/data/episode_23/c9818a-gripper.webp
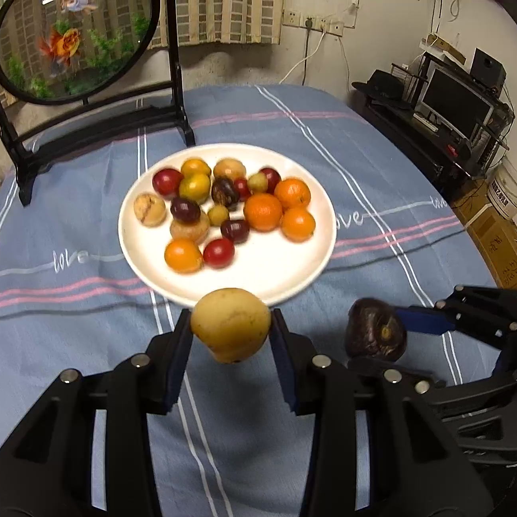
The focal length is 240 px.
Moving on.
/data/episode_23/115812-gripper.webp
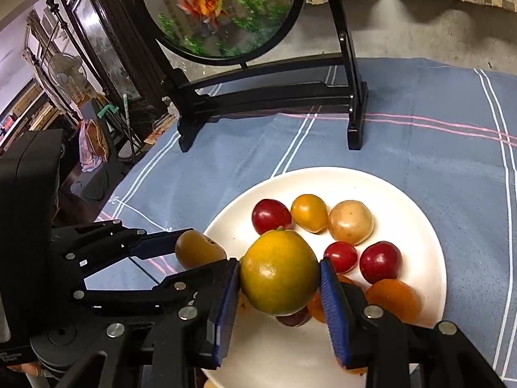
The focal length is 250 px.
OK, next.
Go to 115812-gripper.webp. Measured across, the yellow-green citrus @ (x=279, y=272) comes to 38 mm.
